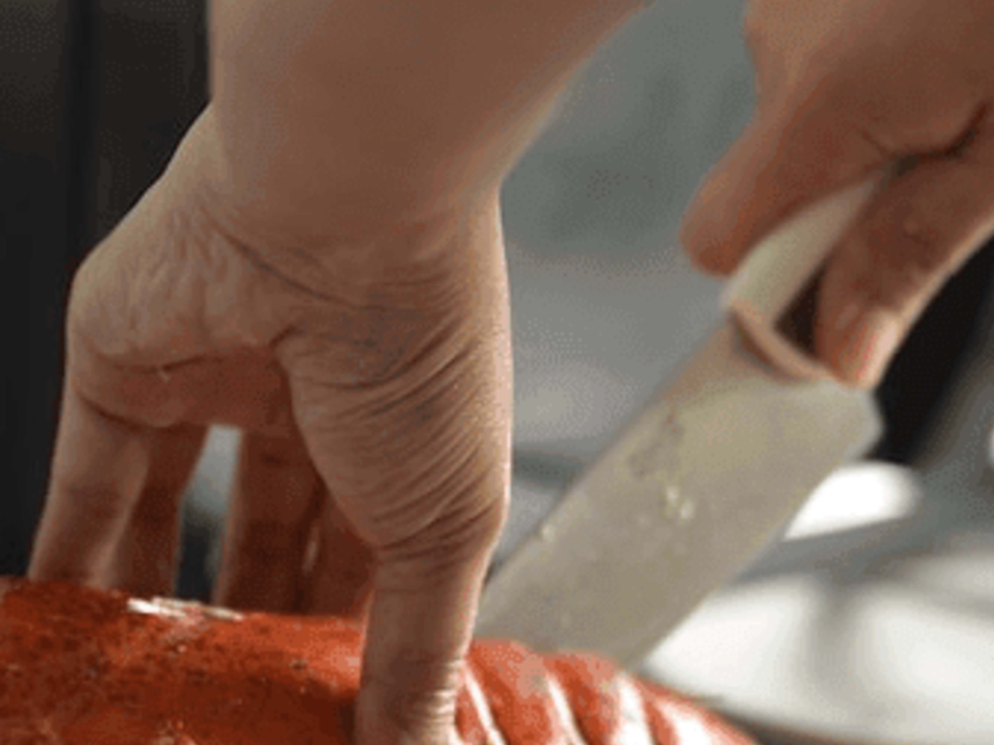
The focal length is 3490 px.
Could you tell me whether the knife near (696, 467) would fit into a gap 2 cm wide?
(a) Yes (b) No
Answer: (b)
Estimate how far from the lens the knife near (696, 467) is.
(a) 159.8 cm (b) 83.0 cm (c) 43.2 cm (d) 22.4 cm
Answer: (b)
